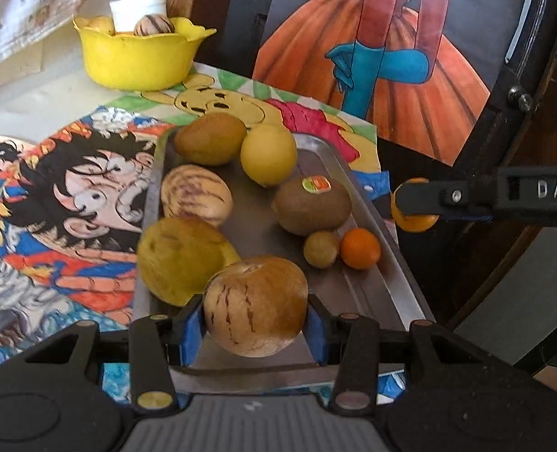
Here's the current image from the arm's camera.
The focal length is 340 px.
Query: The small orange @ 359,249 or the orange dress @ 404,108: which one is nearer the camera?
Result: I'd say the small orange.
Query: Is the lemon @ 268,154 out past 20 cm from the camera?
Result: Yes
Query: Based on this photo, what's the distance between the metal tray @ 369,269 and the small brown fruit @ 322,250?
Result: I'd say 5.3 cm.
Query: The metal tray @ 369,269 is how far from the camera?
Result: I'd estimate 27.2 cm.
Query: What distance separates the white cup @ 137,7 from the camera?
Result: Its depth is about 35.2 cm.
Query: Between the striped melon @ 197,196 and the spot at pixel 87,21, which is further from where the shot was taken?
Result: Probably the spot at pixel 87,21.
